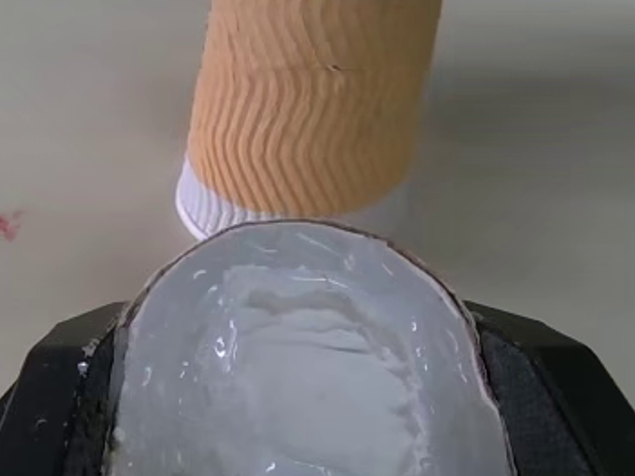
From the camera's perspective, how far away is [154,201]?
227mm

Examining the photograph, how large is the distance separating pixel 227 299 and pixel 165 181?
15.7cm

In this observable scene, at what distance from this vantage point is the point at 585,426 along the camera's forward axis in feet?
0.220

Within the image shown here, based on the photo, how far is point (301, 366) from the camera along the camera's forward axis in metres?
0.080

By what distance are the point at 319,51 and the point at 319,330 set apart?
0.345 feet

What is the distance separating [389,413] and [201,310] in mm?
24

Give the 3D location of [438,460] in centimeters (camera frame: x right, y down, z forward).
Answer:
(1.2, 2.3, 7.3)

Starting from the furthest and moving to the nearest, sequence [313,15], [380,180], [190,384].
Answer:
[380,180]
[313,15]
[190,384]

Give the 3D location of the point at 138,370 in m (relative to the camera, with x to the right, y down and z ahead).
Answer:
(-0.019, 0.014, 0.074)

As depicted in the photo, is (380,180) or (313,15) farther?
(380,180)

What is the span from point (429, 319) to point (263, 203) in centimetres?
12.1

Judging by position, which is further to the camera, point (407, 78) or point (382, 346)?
point (407, 78)

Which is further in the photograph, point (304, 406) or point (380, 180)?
point (380, 180)

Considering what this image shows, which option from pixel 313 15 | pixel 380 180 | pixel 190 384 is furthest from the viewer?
pixel 380 180

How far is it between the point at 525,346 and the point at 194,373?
36mm

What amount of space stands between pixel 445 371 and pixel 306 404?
0.016 metres

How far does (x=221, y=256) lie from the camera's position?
0.086 meters

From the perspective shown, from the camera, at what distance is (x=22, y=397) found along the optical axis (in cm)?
6.6

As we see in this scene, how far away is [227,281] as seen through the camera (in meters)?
0.085

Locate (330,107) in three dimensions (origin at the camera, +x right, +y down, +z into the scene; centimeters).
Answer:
(0.3, -3.2, 18.2)

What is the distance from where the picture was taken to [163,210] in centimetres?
22.5

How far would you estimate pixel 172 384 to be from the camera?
7.4 cm

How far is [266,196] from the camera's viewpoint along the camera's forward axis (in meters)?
0.199
